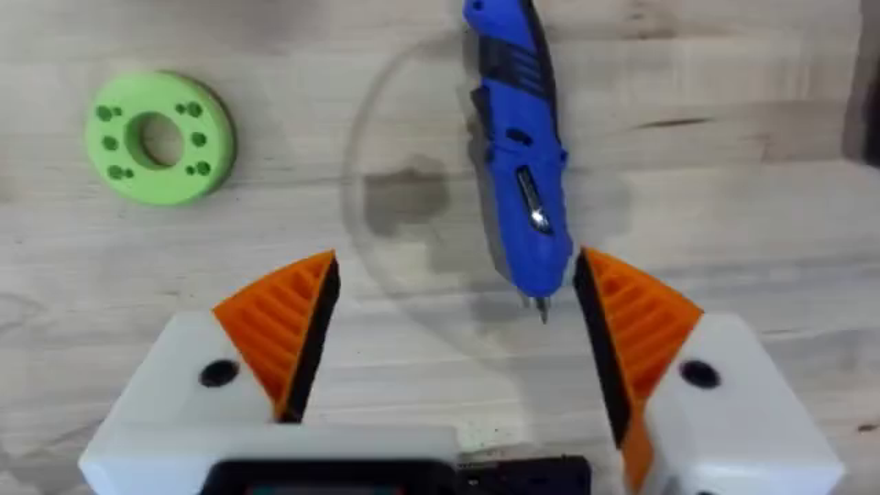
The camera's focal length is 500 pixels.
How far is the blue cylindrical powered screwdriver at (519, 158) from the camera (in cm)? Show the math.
Physical size: about 5.3 cm
Edges: (485, 164), (566, 151)
Size in pixels = sqrt((566 - 485)^2 + (164 - 151)^2) = 82 px
Distance from the camera = focal length * physical size / size in pixels = 500 * 5.3 / 82 = 32.3 cm
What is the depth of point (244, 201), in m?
0.363
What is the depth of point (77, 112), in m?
0.343
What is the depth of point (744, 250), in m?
0.389
